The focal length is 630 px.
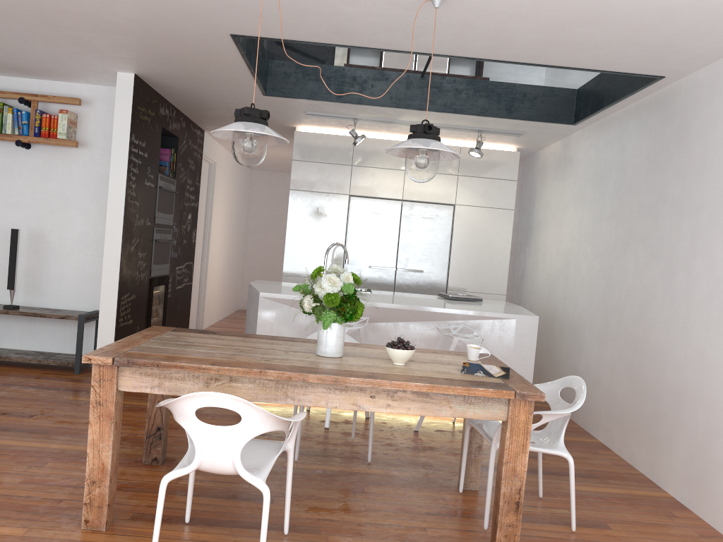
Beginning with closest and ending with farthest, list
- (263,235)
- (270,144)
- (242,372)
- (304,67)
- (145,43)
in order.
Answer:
(242,372) → (270,144) → (145,43) → (304,67) → (263,235)

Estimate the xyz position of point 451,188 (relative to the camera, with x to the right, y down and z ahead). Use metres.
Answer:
(0.95, -0.88, 6.64)

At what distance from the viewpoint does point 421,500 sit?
3.22 m

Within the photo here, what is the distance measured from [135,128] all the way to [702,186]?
4.17 m

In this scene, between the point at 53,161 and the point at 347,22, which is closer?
the point at 347,22

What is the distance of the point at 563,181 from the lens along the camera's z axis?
5949mm

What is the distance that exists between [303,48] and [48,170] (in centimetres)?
256

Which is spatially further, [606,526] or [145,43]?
[145,43]

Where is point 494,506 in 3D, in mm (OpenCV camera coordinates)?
(575, 1018, 2707)

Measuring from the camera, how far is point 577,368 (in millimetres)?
5199

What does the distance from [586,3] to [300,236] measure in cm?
414

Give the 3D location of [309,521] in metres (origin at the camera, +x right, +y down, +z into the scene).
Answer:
(-0.24, 1.15, 2.87)

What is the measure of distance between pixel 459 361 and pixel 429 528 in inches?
31.8

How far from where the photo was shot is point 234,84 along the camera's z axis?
16.7 feet

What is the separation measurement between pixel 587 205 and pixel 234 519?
154 inches

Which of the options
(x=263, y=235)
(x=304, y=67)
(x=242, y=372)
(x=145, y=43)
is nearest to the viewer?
(x=242, y=372)

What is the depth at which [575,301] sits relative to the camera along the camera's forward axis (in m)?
5.39

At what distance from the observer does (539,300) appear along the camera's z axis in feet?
20.8

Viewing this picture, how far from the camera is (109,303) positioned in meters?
5.10

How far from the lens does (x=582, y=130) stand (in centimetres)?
557

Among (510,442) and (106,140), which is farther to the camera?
(106,140)

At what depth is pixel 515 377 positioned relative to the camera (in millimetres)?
2880

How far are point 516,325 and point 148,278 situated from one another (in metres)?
3.36
